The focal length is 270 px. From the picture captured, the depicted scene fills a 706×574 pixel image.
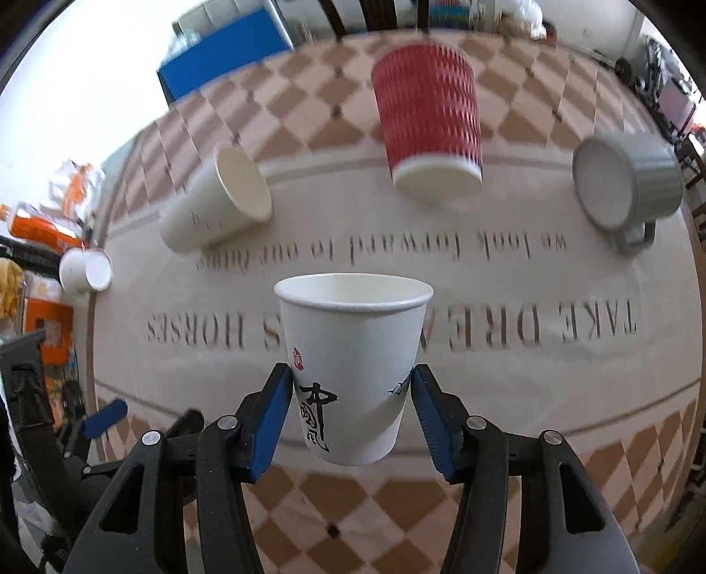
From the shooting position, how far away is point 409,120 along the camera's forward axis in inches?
5.70

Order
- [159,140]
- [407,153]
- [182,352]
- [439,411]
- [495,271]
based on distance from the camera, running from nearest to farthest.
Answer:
[439,411] < [407,153] < [495,271] < [182,352] < [159,140]

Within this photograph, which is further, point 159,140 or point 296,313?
point 159,140

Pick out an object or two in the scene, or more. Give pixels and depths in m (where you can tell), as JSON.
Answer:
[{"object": "blue box", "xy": [225, 53]}, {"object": "grey mug", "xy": [626, 186]}, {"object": "white paper cup", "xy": [353, 353], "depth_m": 0.090}]

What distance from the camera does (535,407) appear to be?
156mm

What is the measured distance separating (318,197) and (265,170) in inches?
2.84

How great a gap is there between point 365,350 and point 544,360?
0.157m

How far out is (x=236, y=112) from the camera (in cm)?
27.1

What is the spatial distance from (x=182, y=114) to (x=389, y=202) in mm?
405

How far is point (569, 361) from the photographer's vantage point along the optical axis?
0.506ft

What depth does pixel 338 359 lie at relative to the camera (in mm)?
91

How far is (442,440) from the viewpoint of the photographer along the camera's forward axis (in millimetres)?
71

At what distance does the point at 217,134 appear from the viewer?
27.1cm

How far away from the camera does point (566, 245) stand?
167 mm

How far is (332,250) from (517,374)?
0.552 feet

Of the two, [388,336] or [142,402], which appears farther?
[142,402]

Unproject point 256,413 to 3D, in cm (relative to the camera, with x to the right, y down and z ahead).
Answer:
(-3.1, 3.7, 7.9)

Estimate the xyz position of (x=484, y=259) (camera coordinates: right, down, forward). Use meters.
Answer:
(0.098, -0.030, 0.182)
